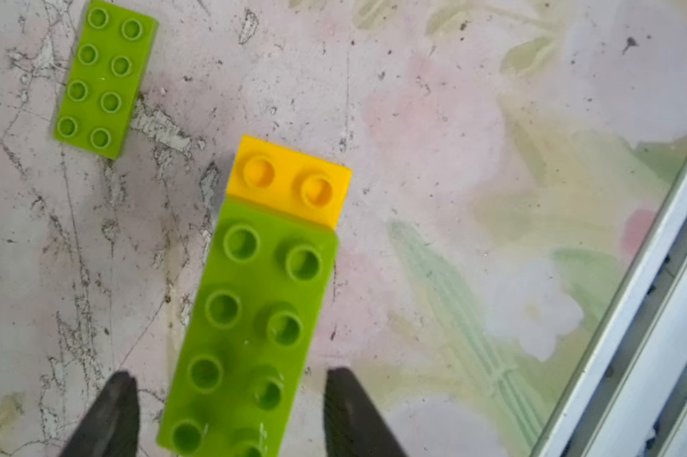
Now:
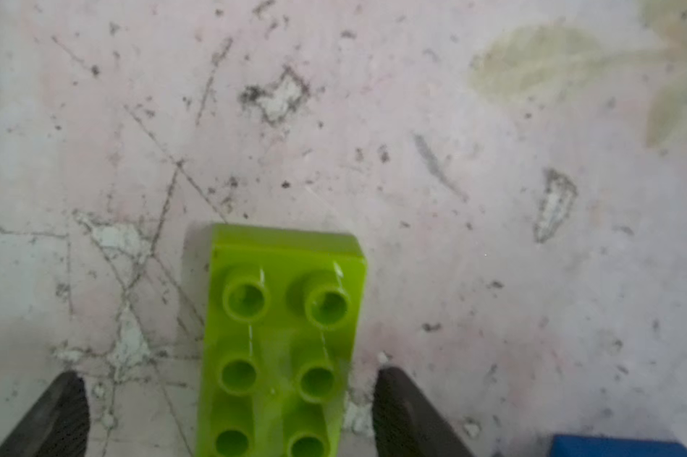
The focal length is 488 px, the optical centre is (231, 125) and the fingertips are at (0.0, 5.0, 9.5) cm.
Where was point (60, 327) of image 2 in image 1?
[14, 39]
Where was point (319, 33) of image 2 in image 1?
out of view
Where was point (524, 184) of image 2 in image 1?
[235, 13]
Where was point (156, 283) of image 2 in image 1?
[65, 25]
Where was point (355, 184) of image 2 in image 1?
out of view
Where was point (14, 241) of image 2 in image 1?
out of view
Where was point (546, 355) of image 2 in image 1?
[240, 107]
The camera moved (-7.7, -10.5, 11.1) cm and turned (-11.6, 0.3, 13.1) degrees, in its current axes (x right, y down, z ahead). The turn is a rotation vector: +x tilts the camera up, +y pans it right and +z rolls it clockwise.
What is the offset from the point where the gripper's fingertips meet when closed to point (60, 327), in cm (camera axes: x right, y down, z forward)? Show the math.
Match in image 1: (14, 39)
Lens distortion: small
Without the rotation = (14, 39) rotated by (11.6, -0.3, -13.1) degrees = (-26, -12)
Shift in y = -12 − 327 = -339 px
Pixels from centre = -12 − 125 = -137 px
Depth = (focal length × move down − pixels from centre × move ahead) ÷ shift = (488 × (-10.5) − (-137) × 11.1) ÷ (-339) = (-5124 − (-1520.7)) ÷ (-339) = -3603.3 ÷ (-339) = 10.6 cm
Right of the camera ≈ -3.7 cm
Down from the camera ≈ 4.1 cm
Offset = (right, down, depth) − fingertips = (-3.7, 4.1, 10.6) − (0.0, 5.0, 9.5) = (-3.7, -0.9, 1.1) cm
Is that point where the fingertips would close? maybe
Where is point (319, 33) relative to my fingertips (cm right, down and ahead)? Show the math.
Match in image 1: out of view, so can't triangulate
Estimated depth ≈ 9.6 cm
Right of the camera = (x − centre x) × depth ÷ focal length = (319 − 231) × 9.6 ÷ 488 = 1.7 cm
Down from the camera = (y − centre y) × depth ÷ focal length = (33 − 125) × 9.6 ÷ 488 = -1.8 cm
Offset = (right, down, depth) − fingertips = (1.7, -1.8, 9.6) − (0.0, 5.0, 9.5) = (1.7, -6.8, 0.1) cm
Is that point where the fingertips would close? no
